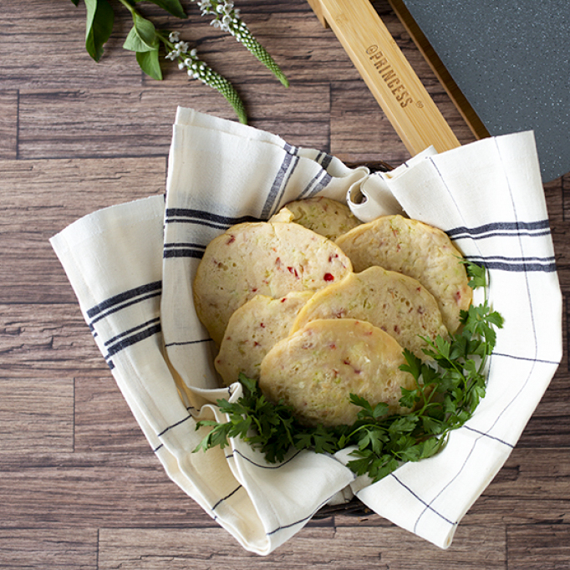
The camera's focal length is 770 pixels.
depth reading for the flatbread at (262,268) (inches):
23.9
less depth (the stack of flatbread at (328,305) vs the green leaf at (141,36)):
stack of flatbread
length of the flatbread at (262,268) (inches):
4.7
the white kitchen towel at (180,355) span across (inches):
14.5
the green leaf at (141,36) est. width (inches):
1.1
